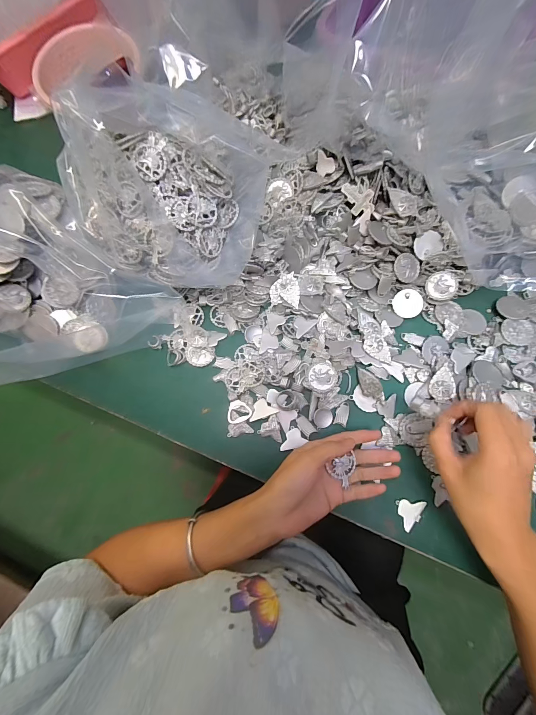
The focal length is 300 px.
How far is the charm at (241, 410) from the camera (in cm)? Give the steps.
Endpoints: (227, 412), (252, 412)
Actual span ≈ 3.0 cm
Span in pixels = 252 - 227 = 25 px
Depth = focal length × actual span / span in pixels = 300 × 3.0 / 25 = 36.0 cm
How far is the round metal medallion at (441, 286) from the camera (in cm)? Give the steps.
Endpoints: (424, 286), (459, 286)
Actual span ≈ 4.5 cm
Span in pixels = 459 - 424 = 35 px
Depth = focal length × actual span / span in pixels = 300 × 4.5 / 35 = 38.6 cm
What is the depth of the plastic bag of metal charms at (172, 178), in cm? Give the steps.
Endpoints: (54, 116), (264, 201)
Actual span ≈ 25.5 cm
Span in pixels = √((264 - 54)² + (201 - 116)²) = 227 px
Depth = focal length × actual span / span in pixels = 300 × 25.5 / 227 = 33.7 cm
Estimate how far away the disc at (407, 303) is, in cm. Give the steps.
Endpoints: (391, 303), (424, 303)
Actual span ≈ 4.4 cm
Span in pixels = 424 - 391 = 33 px
Depth = focal length × actual span / span in pixels = 300 × 4.4 / 33 = 40.0 cm
